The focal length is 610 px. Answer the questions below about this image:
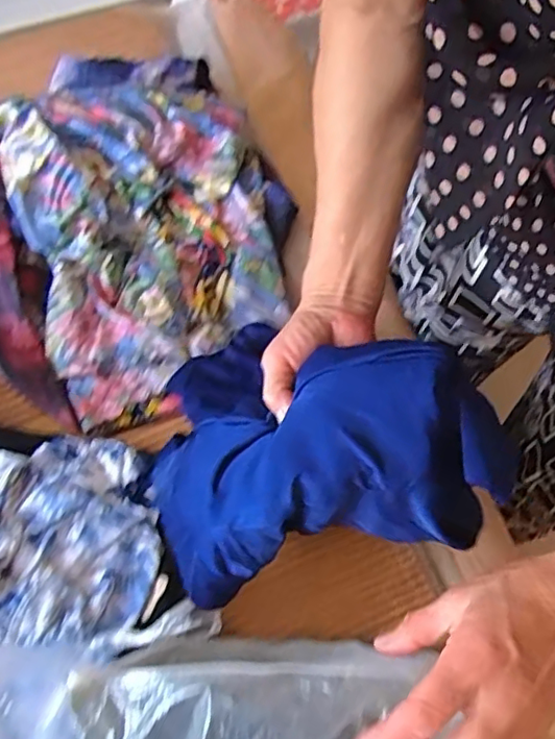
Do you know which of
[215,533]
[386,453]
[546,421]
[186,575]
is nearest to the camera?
[386,453]

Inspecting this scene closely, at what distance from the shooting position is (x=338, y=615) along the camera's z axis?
50.2 centimetres

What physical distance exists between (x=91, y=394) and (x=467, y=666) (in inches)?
16.59

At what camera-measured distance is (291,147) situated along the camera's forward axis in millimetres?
723

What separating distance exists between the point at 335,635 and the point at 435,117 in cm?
40.5

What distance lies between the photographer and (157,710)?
326 mm

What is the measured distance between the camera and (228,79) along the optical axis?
0.745 meters

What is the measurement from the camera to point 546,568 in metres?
0.288

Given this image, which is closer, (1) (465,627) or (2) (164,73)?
(1) (465,627)

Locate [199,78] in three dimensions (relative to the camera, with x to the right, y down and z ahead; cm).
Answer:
(-7.7, -29.3, 67.8)

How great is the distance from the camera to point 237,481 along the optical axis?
0.386 m

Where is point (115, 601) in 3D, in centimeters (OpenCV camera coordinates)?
(-13.3, 19.3, 49.3)

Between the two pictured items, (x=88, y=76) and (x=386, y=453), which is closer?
(x=386, y=453)

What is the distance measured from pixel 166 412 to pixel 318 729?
1.114 feet

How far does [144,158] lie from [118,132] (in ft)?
0.116

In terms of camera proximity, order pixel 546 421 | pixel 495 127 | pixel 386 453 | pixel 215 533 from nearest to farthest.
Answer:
pixel 495 127 < pixel 386 453 < pixel 215 533 < pixel 546 421

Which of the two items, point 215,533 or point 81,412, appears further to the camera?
point 81,412

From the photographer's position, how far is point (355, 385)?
1.167 ft

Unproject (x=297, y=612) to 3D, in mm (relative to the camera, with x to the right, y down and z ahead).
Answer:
(17, 209, 502)

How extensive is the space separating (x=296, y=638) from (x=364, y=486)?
0.210 metres

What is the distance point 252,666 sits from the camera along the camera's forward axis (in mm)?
316

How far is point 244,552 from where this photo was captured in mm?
400

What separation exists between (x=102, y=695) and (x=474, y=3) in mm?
376
